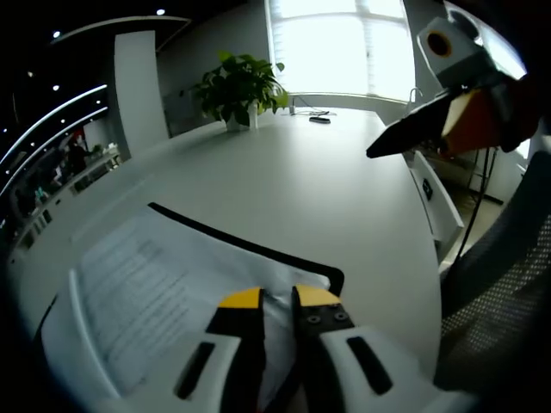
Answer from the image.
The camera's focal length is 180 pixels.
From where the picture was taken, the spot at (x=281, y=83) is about 77.0 inches away.
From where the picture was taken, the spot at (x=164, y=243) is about 6.8 inches away.
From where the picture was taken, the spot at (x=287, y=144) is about 17.8 inches away.
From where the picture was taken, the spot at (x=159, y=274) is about 5.3 inches away.
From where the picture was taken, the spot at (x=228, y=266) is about 5.6 inches away.
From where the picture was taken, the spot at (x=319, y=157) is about 13.9 inches away.
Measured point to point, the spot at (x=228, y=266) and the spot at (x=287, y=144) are 15.0 inches apart.
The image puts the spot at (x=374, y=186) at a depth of 9.5 inches.
